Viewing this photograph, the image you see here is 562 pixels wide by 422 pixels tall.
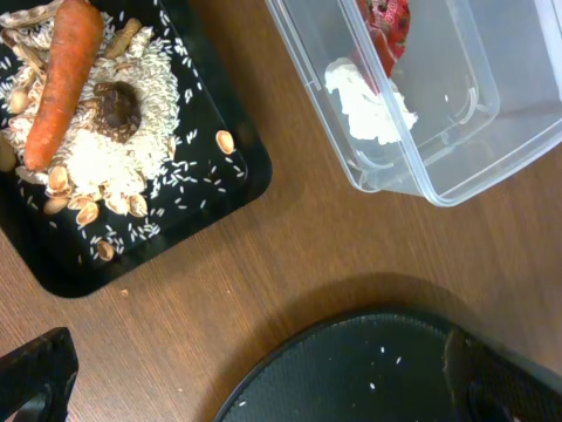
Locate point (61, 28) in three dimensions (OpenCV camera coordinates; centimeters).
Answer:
(-14.9, -12.4, 25.0)

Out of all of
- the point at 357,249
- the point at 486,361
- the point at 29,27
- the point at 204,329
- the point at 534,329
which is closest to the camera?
the point at 486,361

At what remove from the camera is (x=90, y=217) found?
287 millimetres

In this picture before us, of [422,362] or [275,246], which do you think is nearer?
[275,246]

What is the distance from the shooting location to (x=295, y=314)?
35.7 cm

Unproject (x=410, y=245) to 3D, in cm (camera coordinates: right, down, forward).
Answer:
(13.1, 3.5, 39.3)

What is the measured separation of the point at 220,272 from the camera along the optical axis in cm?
33.1

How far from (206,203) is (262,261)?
0.242 feet

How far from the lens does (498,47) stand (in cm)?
37.0

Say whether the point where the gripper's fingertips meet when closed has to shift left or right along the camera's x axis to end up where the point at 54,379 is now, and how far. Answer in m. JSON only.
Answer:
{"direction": "left", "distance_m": 0.046}

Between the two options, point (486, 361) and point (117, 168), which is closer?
point (486, 361)

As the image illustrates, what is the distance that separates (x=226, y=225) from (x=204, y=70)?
0.422 ft

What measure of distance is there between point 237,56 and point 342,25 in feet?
0.30

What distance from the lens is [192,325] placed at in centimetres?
32.7

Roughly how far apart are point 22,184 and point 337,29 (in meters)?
0.27

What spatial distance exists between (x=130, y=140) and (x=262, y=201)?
121 millimetres

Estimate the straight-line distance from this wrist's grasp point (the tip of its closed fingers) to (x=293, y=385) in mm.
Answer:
293

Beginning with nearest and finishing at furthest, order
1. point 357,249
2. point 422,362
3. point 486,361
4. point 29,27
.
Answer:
point 486,361 < point 29,27 < point 357,249 < point 422,362

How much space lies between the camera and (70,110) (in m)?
0.26

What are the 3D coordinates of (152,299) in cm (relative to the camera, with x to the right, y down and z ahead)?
(-10.8, 7.4, 31.4)

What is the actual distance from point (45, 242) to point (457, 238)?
0.39 metres

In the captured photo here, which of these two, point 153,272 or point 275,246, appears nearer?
point 153,272

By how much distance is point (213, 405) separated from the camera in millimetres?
338

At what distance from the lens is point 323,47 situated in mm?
328

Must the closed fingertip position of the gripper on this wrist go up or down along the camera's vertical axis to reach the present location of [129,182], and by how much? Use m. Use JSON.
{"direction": "up", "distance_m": 0.056}

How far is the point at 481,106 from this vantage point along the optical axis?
0.40m

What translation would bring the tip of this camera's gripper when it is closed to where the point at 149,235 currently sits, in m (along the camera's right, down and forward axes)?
(-0.102, -0.014, 0.211)
